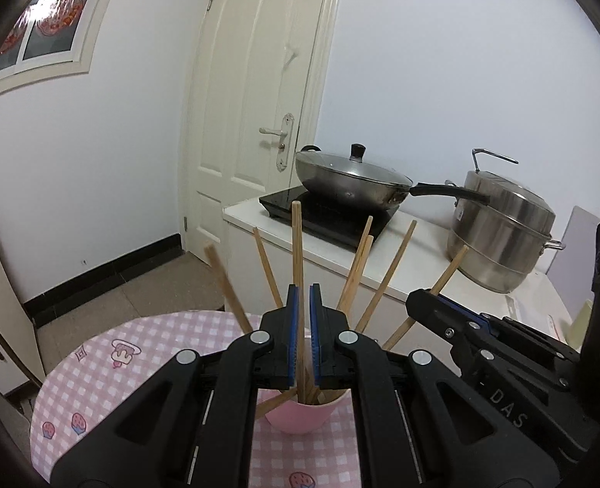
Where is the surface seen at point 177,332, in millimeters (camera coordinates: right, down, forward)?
(-187, 136, 311)

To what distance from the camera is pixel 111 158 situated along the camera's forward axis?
38.89 inches

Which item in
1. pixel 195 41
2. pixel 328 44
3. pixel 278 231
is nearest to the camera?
pixel 278 231

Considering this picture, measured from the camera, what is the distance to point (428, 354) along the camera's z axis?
0.07 m

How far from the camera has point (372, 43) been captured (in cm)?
60.7

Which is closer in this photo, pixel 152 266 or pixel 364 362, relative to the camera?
pixel 364 362

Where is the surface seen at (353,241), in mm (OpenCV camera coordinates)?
(104, -5, 457)

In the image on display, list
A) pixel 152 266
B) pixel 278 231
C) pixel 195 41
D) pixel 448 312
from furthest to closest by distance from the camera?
pixel 152 266 > pixel 195 41 > pixel 278 231 > pixel 448 312

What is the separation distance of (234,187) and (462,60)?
119.5cm

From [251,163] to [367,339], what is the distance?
112.6cm

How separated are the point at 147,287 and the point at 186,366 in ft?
5.03

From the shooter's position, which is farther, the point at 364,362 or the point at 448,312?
the point at 448,312

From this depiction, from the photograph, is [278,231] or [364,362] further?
[278,231]

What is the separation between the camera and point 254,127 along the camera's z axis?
3.301 ft

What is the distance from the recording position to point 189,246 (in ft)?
5.41

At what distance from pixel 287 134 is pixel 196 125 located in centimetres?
68.4

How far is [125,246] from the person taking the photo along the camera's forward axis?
129.0 cm

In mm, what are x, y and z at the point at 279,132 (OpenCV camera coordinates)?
(-88, -462, 915)

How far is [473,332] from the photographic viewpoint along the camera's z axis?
0.270 ft

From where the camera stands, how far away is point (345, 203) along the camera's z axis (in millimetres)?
531

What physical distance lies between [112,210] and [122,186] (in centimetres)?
15.7

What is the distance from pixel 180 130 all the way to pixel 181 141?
0.253 feet

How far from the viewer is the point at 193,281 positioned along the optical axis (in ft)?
4.63
